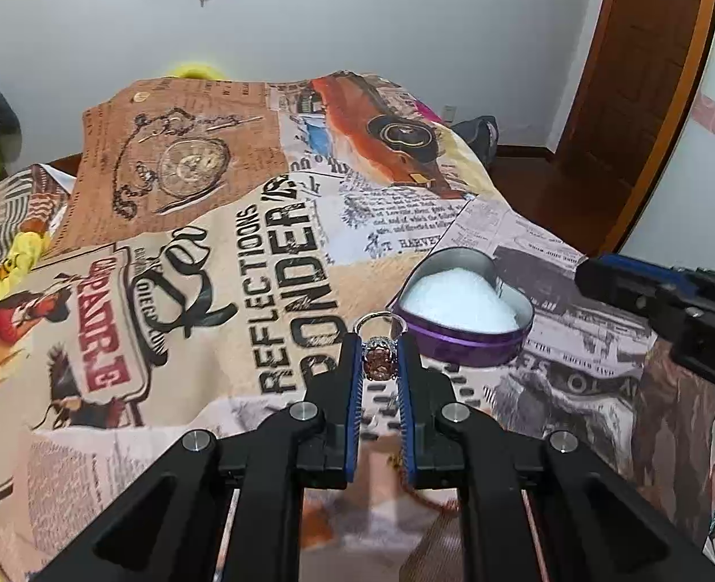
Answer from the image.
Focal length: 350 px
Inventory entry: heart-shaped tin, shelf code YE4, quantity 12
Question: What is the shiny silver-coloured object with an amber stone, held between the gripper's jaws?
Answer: It is a ring.

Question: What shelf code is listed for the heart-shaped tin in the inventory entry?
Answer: YE4

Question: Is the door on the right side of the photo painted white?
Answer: No, it's brown.

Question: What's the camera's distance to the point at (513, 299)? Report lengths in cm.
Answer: Estimated at 25.0 cm.

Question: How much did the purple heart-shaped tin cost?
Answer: I can't tell what the tin cost from the photo.

